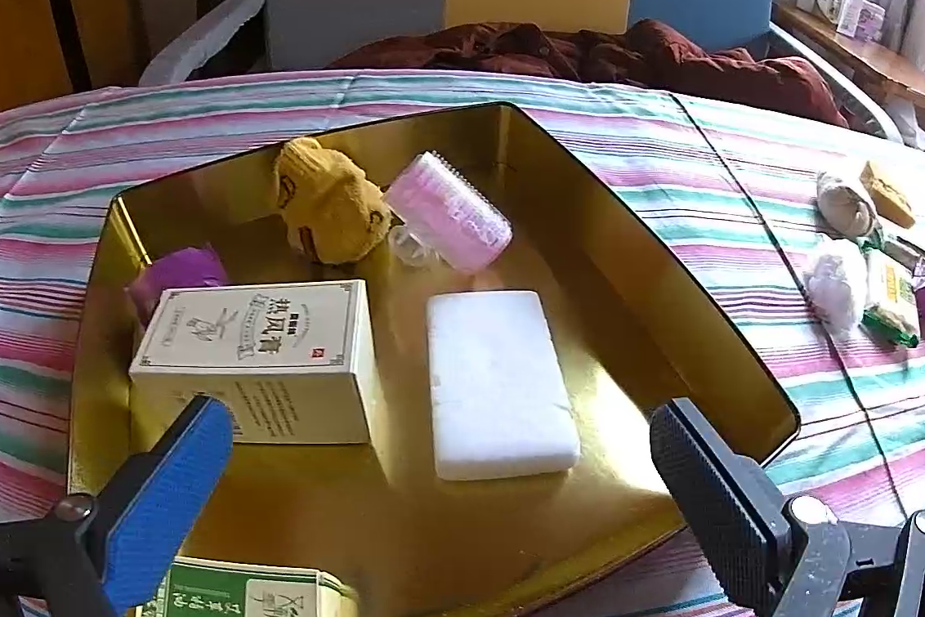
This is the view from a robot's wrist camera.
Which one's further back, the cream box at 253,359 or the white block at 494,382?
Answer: The white block
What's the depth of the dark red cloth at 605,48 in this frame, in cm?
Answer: ~80.6cm
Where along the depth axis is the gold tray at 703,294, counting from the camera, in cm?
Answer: ~20.8cm
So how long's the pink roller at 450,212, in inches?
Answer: ~2.6in
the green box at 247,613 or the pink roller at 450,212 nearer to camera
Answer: The green box
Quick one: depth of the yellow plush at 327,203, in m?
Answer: ~0.270m
